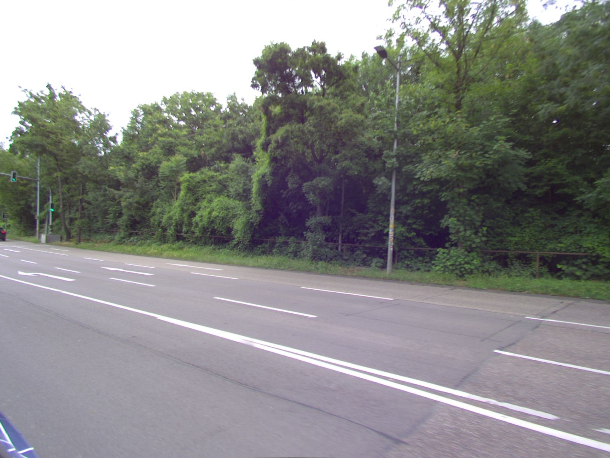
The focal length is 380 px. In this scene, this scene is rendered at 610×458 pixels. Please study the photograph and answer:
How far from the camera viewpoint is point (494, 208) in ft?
43.0

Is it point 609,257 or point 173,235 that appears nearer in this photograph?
point 609,257

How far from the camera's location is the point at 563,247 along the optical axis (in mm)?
11604

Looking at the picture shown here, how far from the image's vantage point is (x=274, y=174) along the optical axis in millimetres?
18098

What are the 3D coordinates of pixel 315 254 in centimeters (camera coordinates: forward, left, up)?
(1651, -46, -106)

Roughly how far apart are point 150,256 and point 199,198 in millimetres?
4730

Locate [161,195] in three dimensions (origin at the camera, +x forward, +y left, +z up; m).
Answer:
(29.81, 11.34, 2.54)

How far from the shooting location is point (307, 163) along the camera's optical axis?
17760mm

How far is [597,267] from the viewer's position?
1110 centimetres

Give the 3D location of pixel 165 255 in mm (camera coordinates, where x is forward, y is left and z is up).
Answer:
(23245, 8631, -1602)

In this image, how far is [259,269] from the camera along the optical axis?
1634 centimetres

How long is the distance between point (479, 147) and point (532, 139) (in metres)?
4.25

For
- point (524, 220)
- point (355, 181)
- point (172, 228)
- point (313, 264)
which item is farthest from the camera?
point (172, 228)

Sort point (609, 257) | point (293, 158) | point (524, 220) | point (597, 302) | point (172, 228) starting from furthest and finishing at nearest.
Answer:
point (172, 228)
point (293, 158)
point (524, 220)
point (609, 257)
point (597, 302)

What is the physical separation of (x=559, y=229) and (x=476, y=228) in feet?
7.83

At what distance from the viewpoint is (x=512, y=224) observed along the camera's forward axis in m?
12.7

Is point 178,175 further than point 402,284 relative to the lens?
Yes

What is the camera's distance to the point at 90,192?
3223 centimetres

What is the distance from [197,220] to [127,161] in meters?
13.4

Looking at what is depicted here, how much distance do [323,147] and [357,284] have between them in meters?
7.75

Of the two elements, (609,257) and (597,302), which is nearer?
(597,302)

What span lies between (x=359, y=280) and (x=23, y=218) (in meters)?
56.7

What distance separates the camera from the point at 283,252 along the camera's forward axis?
65.5ft
